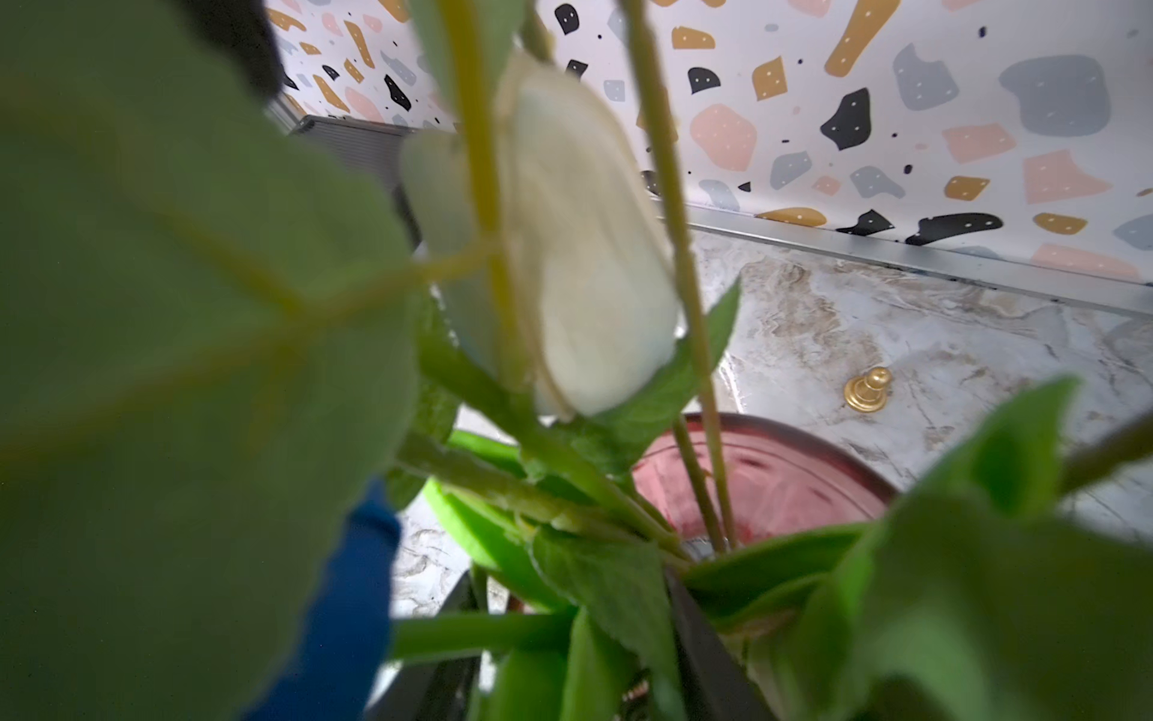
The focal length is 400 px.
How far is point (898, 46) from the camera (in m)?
0.247
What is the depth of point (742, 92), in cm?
31.5
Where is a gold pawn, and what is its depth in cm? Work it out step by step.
Location: (866, 389)
Edge pixels: (847, 402), (891, 381)
Apparent span = sqrt((891 - 847)^2 + (402 - 381)^2) = 49 px
True span: about 3.5 cm
Distance from the camera = focal length * true span / apparent span = 400 * 3.5 / 49 = 28.6 cm
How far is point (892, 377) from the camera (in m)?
0.288
